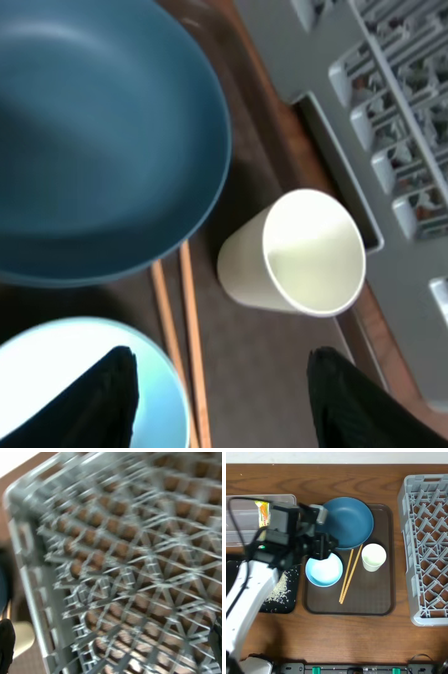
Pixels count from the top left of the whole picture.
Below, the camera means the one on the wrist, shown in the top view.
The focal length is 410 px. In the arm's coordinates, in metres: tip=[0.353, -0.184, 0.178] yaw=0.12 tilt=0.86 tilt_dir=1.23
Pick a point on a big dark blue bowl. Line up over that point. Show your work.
Big dark blue bowl: at (32, 125)
Where the gripper would land: (90, 353)
Offset right in the picture ≈ -0.048 m
Offset up in the picture ≈ 0.141 m
Picture right, in the arm's axes = (cos(yaw), sin(yaw)) = (cos(0.12), sin(0.12)) = (0.993, 0.120)
Picture up, in the arm's axes = (-sin(yaw), cos(yaw)) = (-0.120, 0.993)
Move = offset right × picture right + offset up × picture up = -0.048 × (0.993, 0.120) + 0.141 × (-0.120, 0.993) = (-0.065, 0.134) m
New position = tip + move = (0.353, -0.184) + (-0.065, 0.134) = (0.288, -0.050) m
Length of the move = √((-0.065)² + 0.134²) = 0.149 m
Lined up before the move (within 0.02 m)? 0.149 ≥ 0.02, so no
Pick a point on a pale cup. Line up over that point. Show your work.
Pale cup: at (299, 254)
Where the gripper would land: (90, 353)
Offset right in the picture ≈ 0.130 m
Offset up in the picture ≈ 0.066 m
Picture right, in the arm's axes = (cos(yaw), sin(yaw)) = (cos(0.12), sin(0.12)) = (0.993, 0.120)
Picture up, in the arm's axes = (-sin(yaw), cos(yaw)) = (-0.120, 0.993)
Move = offset right × picture right + offset up × picture up = 0.130 × (0.993, 0.120) + 0.066 × (-0.120, 0.993) = (0.121, 0.081) m
New position = tip + move = (0.353, -0.184) + (0.121, 0.081) = (0.474, -0.103) m
Length of the move = √(0.121² + 0.081²) = 0.146 m
Lined up before the move (within 0.02 m)? 0.146 ≥ 0.02, so no
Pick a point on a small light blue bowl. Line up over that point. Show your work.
Small light blue bowl: at (24, 397)
Where the gripper would land: (90, 353)
Offset right in the picture ≈ -0.031 m
Offset up in the picture ≈ -0.024 m
Picture right, in the arm's axes = (cos(yaw), sin(yaw)) = (cos(0.12), sin(0.12)) = (0.993, 0.120)
Picture up, in the arm's axes = (-sin(yaw), cos(yaw)) = (-0.120, 0.993)
Move = offset right × picture right + offset up × picture up = -0.031 × (0.993, 0.120) + (-0.024) × (-0.120, 0.993) = (-0.028, -0.028) m
New position = tip + move = (0.353, -0.184) + (-0.028, -0.028) = (0.325, -0.212) m
Length of the move = √((-0.028)² + (-0.028)²) = 0.040 m
Lined up before the move (within 0.02 m)? 0.040 ≥ 0.02, so no
